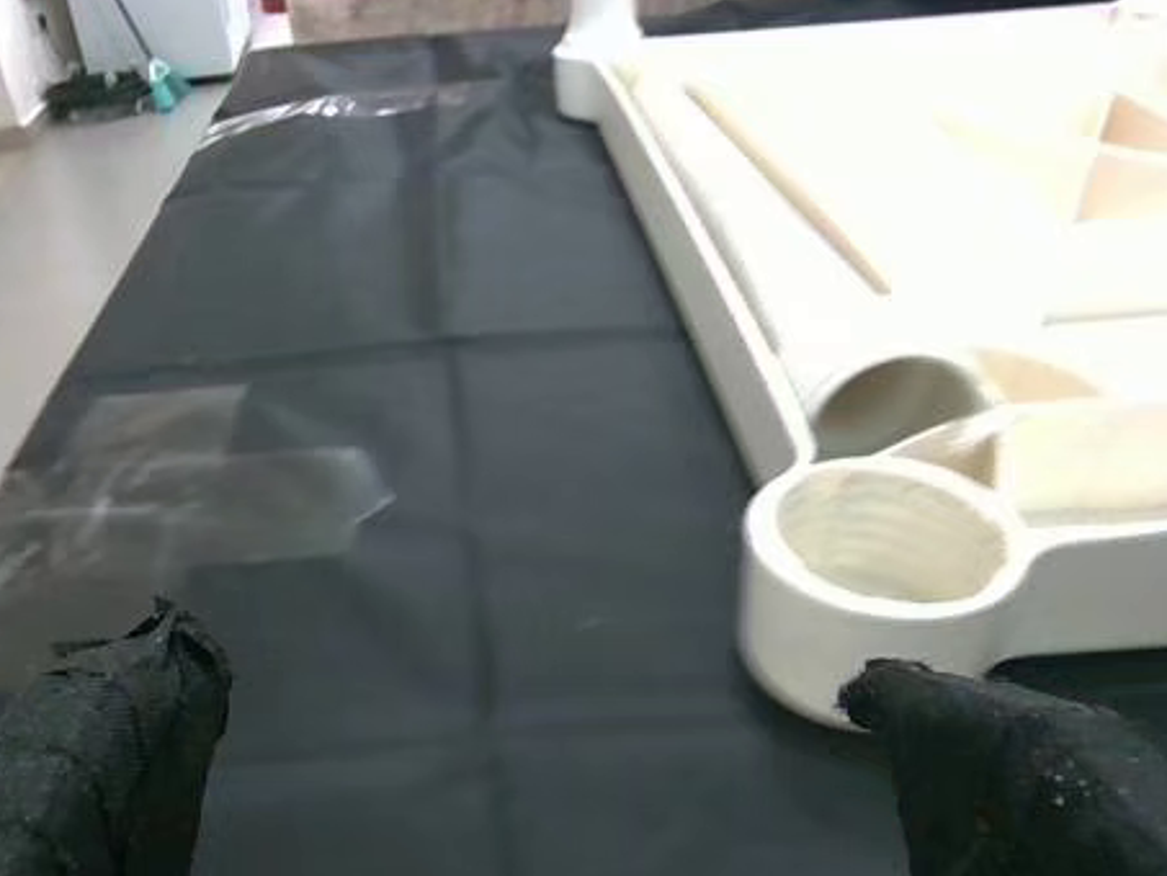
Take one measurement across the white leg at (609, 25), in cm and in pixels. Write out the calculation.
True span ≈ 4.0 cm
Edge pixels: (570, 19), (636, 29)
Apparent span = sqrt((636 - 570)^2 + (29 - 19)^2) = 67 px
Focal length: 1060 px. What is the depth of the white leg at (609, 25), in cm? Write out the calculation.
Depth = focal length * true span / apparent span = 1060 * 4.0 / 67 = 63.3 cm
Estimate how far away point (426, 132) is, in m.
0.625
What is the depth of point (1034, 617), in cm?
22.9
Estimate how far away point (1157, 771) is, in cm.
7.3
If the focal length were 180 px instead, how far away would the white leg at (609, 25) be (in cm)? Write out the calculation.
Depth = focal length * true span / apparent span = 180 * 4.0 / 67 = 10.7 cm
